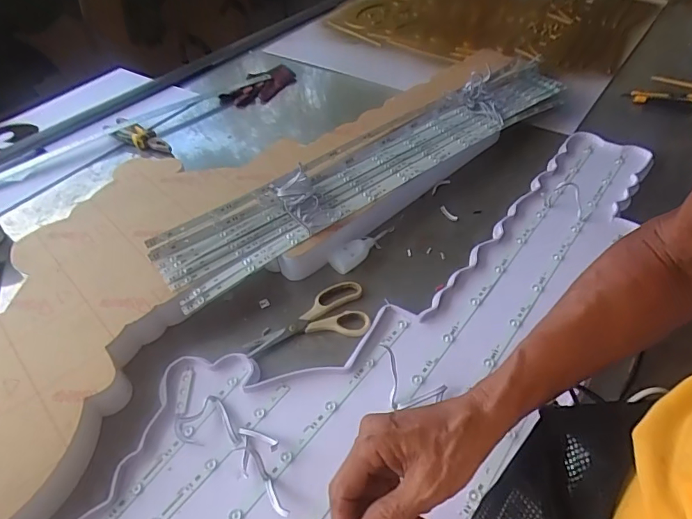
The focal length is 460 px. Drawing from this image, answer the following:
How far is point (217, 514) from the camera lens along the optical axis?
19.40 inches

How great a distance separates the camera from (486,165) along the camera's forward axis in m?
0.923

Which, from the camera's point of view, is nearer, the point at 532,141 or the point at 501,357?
the point at 501,357

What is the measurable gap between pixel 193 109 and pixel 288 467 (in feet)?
3.036

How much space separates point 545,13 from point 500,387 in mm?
1536

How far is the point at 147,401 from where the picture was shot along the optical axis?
0.606 metres

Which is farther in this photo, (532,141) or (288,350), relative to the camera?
(532,141)

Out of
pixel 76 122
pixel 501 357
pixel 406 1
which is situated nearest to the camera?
pixel 501 357

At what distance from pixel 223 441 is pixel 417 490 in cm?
32.2

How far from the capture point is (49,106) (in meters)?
1.115

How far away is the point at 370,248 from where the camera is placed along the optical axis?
76.1 cm

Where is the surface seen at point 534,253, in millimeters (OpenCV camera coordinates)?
(299, -9, 737)

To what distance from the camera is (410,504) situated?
0.968 ft

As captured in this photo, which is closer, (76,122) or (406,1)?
(76,122)

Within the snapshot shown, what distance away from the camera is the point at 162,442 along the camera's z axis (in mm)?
550

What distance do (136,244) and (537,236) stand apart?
64.5 centimetres

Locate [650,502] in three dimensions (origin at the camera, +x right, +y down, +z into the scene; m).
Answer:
(0.182, 0.146, 0.278)

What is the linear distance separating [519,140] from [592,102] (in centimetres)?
26.6

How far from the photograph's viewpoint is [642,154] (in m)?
0.898

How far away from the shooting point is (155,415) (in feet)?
1.859

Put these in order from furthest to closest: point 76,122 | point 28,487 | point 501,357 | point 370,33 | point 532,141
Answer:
1. point 370,33
2. point 76,122
3. point 532,141
4. point 501,357
5. point 28,487

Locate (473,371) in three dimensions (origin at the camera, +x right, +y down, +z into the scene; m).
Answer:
(0.163, 0.143, 0.596)

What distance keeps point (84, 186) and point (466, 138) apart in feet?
2.516
